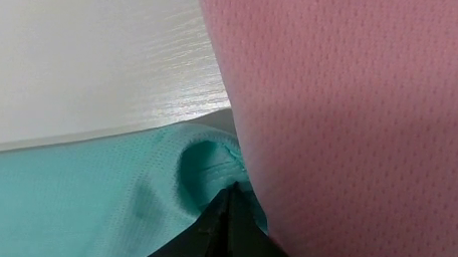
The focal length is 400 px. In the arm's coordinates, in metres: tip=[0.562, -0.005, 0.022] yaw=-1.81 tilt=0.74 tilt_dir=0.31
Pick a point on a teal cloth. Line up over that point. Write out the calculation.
Teal cloth: pixel (103, 201)
Spot straight below the gripper: (234, 195)
Gap right in the image ≈ -0.063 m
Gap up in the image ≈ -0.012 m
Image right, in the arm's axes = (cos(yaw), sin(yaw)) = (cos(-1.81), sin(-1.81)) = (-0.237, -0.972)
Image up, in the arm's axes = (-sin(yaw), cos(yaw)) = (0.972, -0.237)
Move = gap right × image right + gap up × image up = -0.063 × (-0.237, -0.972) + (-0.012) × (0.972, -0.237) = (0.003, 0.064) m
New position = tip + move = (0.562, -0.005) + (0.003, 0.064) = (0.565, 0.059) m
Distance to move = √(0.003² + 0.064²) = 0.064 m
Lined up to begin with (within 0.02 m)? 0.064 ≥ 0.02, so no
